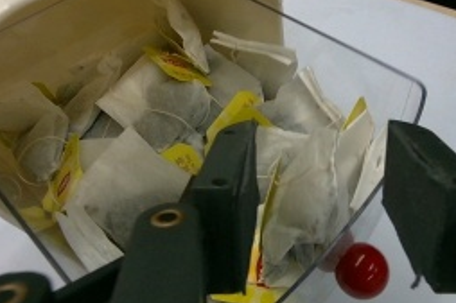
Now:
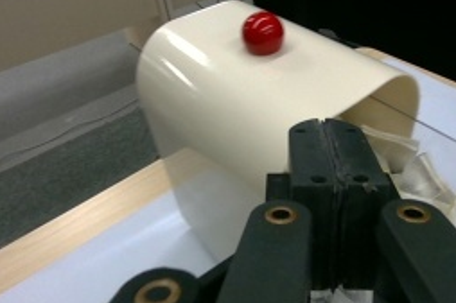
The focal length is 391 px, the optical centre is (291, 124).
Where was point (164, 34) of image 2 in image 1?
out of view
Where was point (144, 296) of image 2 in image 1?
on the gripper
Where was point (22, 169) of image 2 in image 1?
out of view
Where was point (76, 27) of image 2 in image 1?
out of view
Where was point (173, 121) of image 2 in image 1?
out of view
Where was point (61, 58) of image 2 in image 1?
out of view
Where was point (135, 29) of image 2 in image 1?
out of view
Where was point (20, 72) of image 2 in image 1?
out of view
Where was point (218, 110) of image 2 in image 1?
out of view
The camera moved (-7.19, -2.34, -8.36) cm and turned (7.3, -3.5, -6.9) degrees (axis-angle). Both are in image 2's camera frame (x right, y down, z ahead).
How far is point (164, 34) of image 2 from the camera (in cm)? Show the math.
Same point in image 1: out of view, so can't triangulate
Estimated depth ≈ 26.8 cm
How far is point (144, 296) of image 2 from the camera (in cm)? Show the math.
Same point in image 1: it moves with the camera, so can't triangulate
Estimated depth ≈ 5.5 cm
